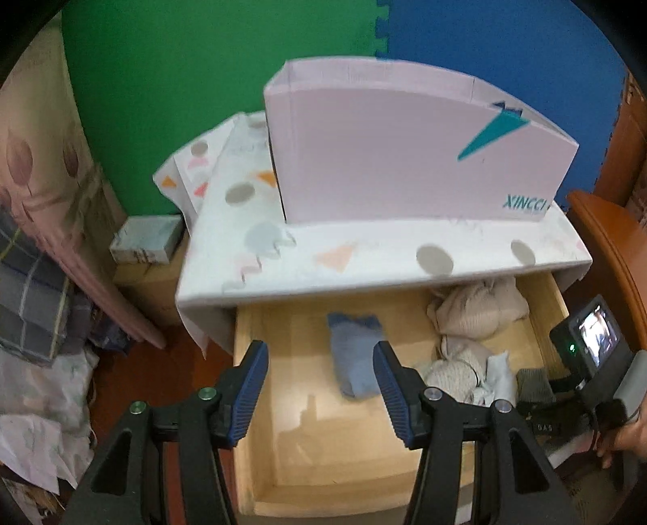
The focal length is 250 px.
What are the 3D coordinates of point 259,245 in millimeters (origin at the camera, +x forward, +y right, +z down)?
(196, -48, -26)

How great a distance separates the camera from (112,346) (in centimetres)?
56.1

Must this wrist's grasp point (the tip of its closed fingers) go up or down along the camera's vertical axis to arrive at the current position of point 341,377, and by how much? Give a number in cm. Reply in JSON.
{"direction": "down", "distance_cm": 6.6}

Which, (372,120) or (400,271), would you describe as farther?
(400,271)

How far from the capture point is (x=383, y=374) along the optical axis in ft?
0.318

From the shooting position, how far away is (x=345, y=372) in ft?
0.758

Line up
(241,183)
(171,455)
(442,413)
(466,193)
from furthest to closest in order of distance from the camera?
(171,455)
(241,183)
(466,193)
(442,413)

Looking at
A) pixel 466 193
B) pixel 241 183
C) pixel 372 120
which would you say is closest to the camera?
pixel 372 120

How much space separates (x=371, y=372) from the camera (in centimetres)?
22.6

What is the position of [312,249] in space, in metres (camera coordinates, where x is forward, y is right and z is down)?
(0.192, -0.006, -0.022)

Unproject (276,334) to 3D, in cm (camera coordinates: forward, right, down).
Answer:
(30.0, -5.4, 7.1)

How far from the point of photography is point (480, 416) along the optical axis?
62 mm

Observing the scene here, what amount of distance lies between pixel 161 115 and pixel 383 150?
1.627 feet

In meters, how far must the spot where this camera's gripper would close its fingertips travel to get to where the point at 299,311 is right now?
0.188

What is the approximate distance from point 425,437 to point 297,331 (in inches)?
9.85

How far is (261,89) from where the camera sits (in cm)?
36.6

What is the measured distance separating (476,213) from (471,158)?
68mm

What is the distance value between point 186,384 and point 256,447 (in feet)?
1.666

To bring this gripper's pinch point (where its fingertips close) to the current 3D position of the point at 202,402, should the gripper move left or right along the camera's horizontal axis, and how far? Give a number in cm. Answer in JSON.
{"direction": "left", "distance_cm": 3.8}

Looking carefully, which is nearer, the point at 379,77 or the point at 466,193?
the point at 466,193

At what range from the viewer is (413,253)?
18.5 cm

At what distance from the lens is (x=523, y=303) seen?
10.15 inches

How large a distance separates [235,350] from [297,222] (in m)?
0.130

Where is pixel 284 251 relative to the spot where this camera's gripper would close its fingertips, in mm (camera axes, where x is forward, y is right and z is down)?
(61, -27, -55)

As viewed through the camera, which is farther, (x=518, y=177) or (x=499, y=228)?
(x=499, y=228)

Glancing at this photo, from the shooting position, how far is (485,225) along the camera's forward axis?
201 mm

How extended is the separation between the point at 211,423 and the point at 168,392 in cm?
67.7
